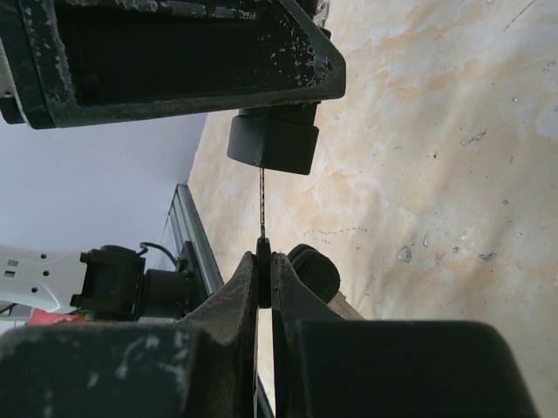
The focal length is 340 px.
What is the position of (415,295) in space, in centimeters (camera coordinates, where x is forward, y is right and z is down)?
(16.7, 6.7, 4.1)

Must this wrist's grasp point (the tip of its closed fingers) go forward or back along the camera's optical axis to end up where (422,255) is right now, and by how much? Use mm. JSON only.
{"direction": "forward", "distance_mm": 19}

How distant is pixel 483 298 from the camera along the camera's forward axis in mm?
138

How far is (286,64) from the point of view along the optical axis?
0.098 meters

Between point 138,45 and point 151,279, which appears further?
point 151,279

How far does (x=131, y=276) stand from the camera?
40.7 cm

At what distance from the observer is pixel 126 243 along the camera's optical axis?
74.4 cm

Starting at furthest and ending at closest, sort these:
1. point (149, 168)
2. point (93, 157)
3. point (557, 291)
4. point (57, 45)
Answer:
point (149, 168), point (93, 157), point (557, 291), point (57, 45)

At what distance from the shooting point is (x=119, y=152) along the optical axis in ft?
2.145

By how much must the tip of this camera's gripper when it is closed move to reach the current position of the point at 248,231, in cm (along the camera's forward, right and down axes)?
(21.2, -2.9, 0.0)

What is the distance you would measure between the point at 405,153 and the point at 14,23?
174 mm

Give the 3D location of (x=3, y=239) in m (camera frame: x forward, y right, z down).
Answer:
(0.648, -0.529, 0.052)

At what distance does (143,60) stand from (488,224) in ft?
0.463

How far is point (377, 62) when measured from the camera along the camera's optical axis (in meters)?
0.224

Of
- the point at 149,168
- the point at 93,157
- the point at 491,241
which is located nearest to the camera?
the point at 491,241

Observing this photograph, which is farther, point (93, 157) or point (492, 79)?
point (93, 157)

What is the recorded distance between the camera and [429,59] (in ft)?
0.610

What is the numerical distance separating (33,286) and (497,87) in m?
0.413

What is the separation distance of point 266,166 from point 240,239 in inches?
10.60

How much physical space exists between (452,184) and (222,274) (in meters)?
0.297

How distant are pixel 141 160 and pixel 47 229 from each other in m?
0.232

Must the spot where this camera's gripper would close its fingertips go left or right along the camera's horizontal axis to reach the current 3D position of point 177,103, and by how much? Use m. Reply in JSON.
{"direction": "left", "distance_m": 0.021}

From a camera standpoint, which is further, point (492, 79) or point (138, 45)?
point (492, 79)

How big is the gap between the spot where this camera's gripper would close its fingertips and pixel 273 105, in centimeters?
7.0

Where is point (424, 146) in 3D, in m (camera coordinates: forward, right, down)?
(0.179, 0.076, -0.034)

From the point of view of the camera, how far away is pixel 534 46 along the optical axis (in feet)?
0.454

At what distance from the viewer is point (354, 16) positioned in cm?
25.8
